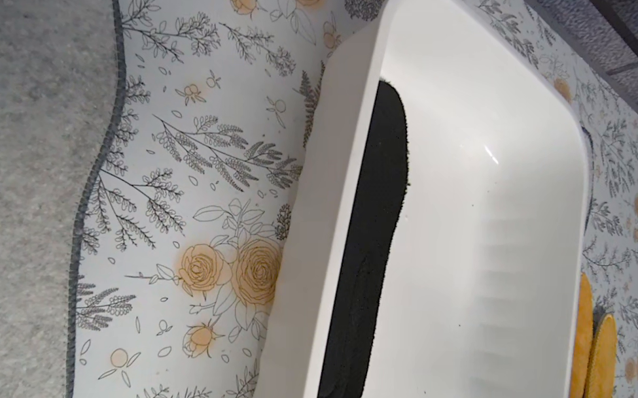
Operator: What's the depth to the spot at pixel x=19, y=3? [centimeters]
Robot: 19.6 cm
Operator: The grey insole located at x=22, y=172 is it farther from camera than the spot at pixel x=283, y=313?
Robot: No
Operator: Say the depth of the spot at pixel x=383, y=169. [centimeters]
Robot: 33.0 cm
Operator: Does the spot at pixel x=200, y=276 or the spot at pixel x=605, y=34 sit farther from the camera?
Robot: The spot at pixel x=605, y=34
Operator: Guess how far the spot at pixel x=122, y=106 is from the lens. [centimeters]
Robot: 22.3 cm
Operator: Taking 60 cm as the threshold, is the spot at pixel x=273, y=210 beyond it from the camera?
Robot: No
